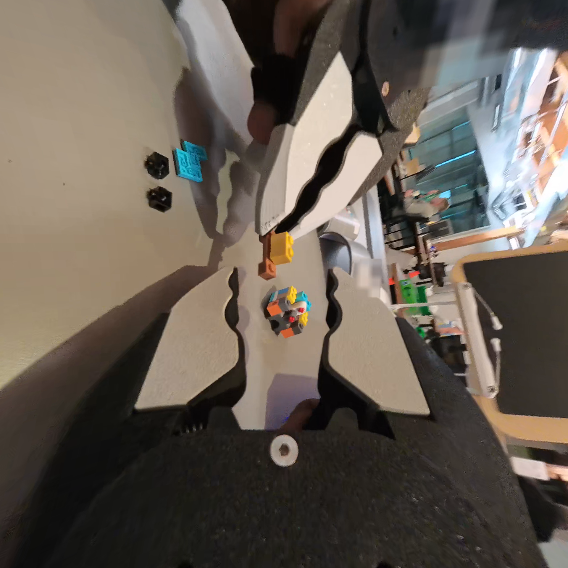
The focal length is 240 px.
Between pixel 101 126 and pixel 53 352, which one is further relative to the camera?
pixel 101 126

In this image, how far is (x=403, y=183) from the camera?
4.54 m

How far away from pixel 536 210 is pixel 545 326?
5.83m

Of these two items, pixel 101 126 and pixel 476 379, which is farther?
pixel 476 379

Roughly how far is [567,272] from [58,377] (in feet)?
2.33

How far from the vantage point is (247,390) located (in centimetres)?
16.5

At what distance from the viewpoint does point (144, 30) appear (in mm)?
147

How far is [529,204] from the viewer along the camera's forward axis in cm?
495.6

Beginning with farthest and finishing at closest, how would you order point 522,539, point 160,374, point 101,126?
point 101,126
point 160,374
point 522,539

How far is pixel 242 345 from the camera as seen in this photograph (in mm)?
79

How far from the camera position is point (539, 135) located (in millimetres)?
4515

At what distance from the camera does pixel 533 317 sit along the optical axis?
43.8 cm

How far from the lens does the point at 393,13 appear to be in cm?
11.6

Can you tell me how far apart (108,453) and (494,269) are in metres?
0.64

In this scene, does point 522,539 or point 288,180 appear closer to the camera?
point 522,539

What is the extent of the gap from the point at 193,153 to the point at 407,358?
167mm

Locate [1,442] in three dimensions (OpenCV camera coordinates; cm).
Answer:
(-8.9, 5.0, 7.5)

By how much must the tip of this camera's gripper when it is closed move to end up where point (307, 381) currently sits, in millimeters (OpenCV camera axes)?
(23, 103, 86)

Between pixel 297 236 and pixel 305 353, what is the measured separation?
0.428 feet

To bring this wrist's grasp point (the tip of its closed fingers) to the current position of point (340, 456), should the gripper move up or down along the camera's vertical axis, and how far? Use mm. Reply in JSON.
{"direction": "down", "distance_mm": 44}

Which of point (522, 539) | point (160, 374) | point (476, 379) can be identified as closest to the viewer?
point (522, 539)

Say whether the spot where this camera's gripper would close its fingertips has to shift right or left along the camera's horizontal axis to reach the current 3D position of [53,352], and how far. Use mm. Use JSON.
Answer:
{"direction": "left", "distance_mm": 85}

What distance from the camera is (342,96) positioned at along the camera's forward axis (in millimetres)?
122

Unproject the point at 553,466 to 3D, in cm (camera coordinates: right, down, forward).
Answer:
(481.9, 327.2, 426.8)

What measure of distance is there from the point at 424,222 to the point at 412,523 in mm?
4492

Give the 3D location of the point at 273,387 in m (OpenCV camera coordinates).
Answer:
(-0.008, 0.081, 0.187)

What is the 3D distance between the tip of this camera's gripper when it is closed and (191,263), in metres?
0.06
